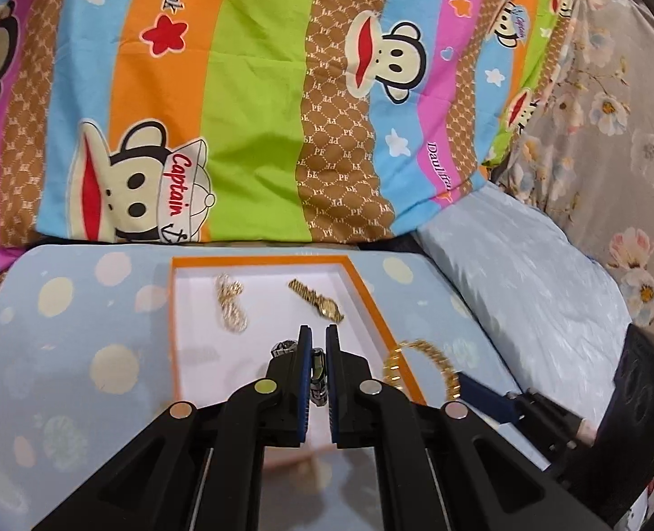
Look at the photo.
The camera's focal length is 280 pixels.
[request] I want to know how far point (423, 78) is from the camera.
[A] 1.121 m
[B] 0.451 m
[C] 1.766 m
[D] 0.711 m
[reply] B
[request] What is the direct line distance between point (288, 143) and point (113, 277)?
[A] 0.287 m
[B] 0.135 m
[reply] A
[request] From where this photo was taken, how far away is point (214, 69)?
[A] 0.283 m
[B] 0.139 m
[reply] A
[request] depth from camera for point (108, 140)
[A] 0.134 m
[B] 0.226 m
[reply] B
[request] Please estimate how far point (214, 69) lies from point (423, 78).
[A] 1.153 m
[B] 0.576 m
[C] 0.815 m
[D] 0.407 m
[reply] D
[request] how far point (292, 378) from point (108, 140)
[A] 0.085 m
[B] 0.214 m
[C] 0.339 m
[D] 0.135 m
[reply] C
